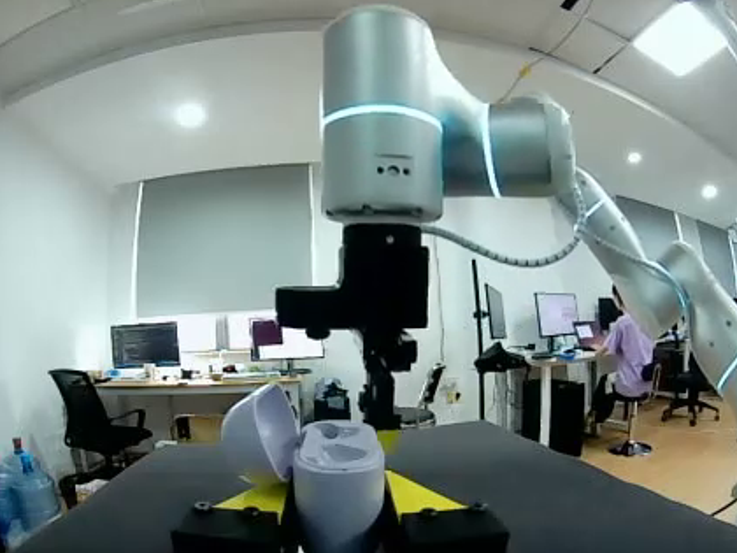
camera to the case at (337, 474) distance pls Answer: Roughly 0.3 feet.
How far does the camera sit from point (234, 139)? Answer: Approximately 8.3 feet.
Tell me the distance between the case at (337, 474) and point (227, 46). Answer: That's roughly 6.8 feet.
What's the distance to point (527, 336) from the camera position? Answer: 9.7 feet, roughly.
